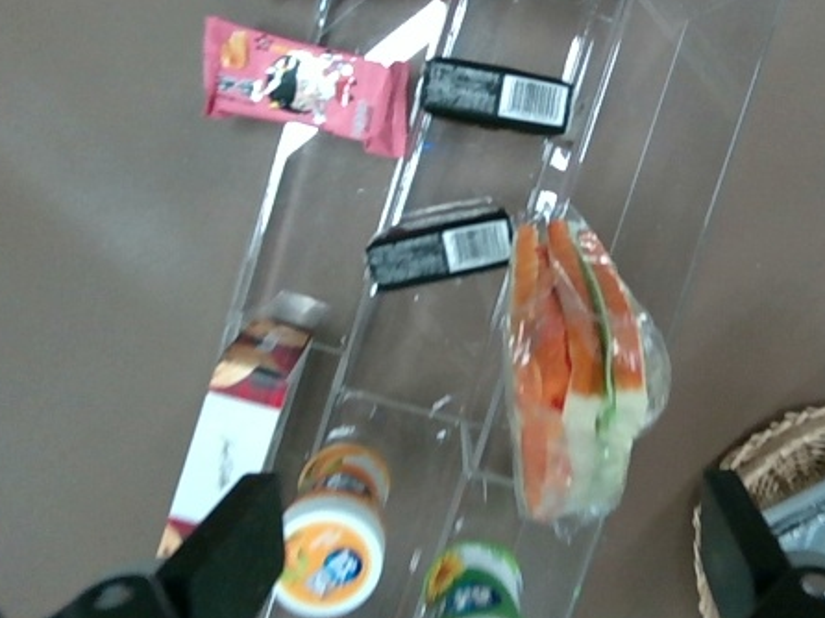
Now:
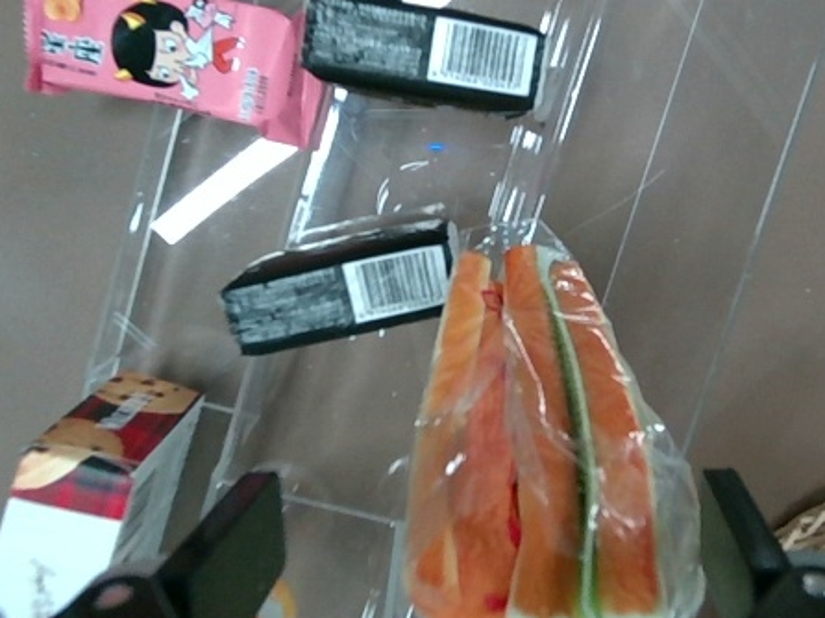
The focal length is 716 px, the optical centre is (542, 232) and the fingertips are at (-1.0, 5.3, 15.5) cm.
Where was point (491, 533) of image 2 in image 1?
[556, 363]
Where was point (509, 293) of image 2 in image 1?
[552, 249]
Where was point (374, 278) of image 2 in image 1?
[462, 241]
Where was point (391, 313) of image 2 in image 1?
[472, 265]
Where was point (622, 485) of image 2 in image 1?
[626, 339]
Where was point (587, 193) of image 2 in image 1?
[594, 190]
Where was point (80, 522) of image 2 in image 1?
[253, 410]
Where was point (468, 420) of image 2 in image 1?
[536, 313]
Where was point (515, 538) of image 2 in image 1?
[570, 364]
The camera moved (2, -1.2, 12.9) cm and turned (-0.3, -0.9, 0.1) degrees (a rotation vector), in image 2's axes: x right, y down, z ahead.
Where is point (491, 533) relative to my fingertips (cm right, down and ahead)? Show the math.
Same point in image 1: (556, 363)
Lens distortion: small
With the camera's turn undone = (556, 363) rotated by (0.3, 0.9, -0.1) degrees = (567, 359)
Disparity in y = 359 - 533 = -174 px
Pixels from centre = 359 - 232 = 127 px
Depth = (focal length · move down - pixels from centre · move ahead) / disparity = (716 · (-1.2) - 127 · 12.9) / (-174) = (-859.2 - 1638.3) / (-174) = -2497.5 / (-174) = 14.4 cm
Right of the camera = (x - centre x) · depth / focal length = (491 - 542) · 14.4 / 716 = -1.0 cm
Down from the camera = (y - centre y) · depth / focal length = (533 - 232) · 14.4 / 716 = 6.1 cm
Offset = (right, down, depth) - fingertips = (-1.0, 6.1, 14.4) - (-1.0, 5.3, 15.5) = (0.0, 0.8, -1.1) cm
Between the fingers? yes
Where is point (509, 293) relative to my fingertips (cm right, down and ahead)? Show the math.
Same point in image 1: (552, 249)
Lens distortion: small
With the camera's turn undone = (552, 249) rotated by (0.3, 0.9, -0.1) degrees = (563, 245)
Disparity in x = 563 - 509 = 54 px
Pixels from centre = 563 - 542 = 21 px
Depth = (focal length · move right - pixels from centre · move ahead) / disparity = (716 · 2 - 21 · 12.9) / 54 = (1432 - 270.9) / 54 = 1161.1 / 54 = 21.5 cm
Right of the camera = (x - centre x) · depth / focal length = (509 - 542) · 21.5 / 716 = -1.0 cm
Down from the camera = (y - centre y) · depth / focal length = (293 - 232) · 21.5 / 716 = 1.8 cm
Offset = (right, down, depth) - fingertips = (-1.0, 1.8, 21.5) - (-1.0, 5.3, 15.5) = (0.0, -3.5, 6.0) cm
Between the fingers? no
